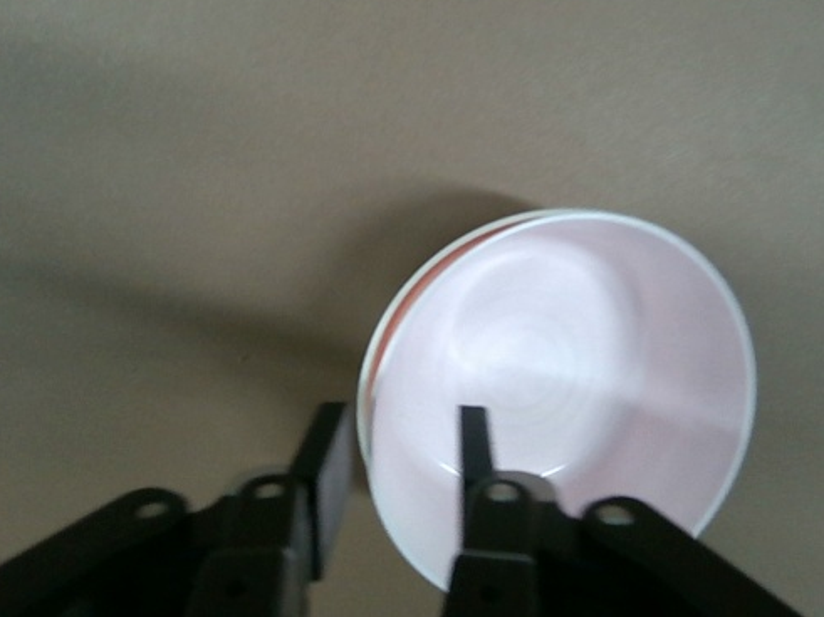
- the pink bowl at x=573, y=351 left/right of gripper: right
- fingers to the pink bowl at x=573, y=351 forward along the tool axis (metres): 0.05
